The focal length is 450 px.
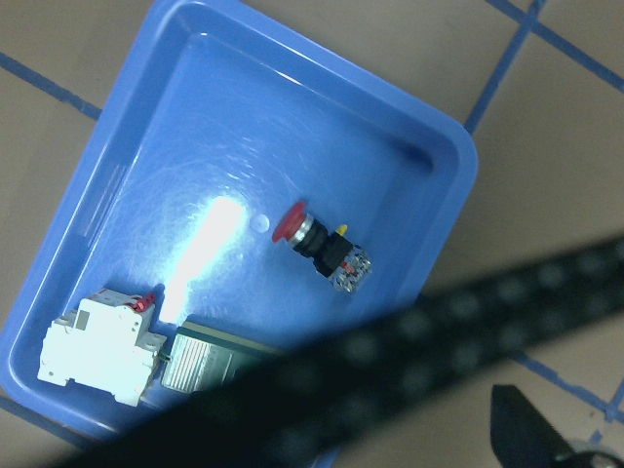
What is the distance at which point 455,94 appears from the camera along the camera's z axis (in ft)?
1.182

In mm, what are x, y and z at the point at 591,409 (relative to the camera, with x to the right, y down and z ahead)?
(241, 154, 394)

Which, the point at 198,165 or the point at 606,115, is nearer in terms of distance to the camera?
the point at 198,165

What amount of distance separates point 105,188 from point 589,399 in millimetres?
435

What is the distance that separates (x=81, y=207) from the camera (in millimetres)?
310

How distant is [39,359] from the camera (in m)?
0.327

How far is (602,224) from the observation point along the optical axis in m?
0.380

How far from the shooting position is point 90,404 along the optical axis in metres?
0.333

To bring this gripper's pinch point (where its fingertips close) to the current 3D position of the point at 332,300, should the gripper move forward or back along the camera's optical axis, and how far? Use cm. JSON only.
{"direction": "forward", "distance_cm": 20.1}

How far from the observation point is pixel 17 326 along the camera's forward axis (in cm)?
30.8

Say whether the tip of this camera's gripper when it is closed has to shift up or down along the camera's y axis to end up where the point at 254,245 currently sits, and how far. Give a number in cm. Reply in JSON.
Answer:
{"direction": "up", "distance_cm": 4.9}

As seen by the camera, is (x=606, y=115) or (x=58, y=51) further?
(x=606, y=115)

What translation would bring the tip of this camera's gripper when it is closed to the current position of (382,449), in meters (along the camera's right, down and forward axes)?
(0.044, 0.123, 0.218)

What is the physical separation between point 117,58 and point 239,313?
0.700 ft

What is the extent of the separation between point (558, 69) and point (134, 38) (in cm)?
33.4

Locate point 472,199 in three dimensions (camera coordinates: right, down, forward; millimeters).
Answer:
(127, -28, 367)

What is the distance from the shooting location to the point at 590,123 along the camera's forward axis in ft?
1.219

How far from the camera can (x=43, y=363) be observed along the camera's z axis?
1.008 ft

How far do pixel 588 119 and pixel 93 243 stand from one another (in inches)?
15.99

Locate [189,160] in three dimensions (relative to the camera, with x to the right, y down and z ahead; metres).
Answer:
(-0.096, -0.055, 0.343)

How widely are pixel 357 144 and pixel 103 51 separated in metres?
0.202

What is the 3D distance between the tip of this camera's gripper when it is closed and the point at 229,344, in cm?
20.2

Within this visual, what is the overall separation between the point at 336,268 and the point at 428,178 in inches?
4.09

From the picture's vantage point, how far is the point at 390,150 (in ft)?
1.170
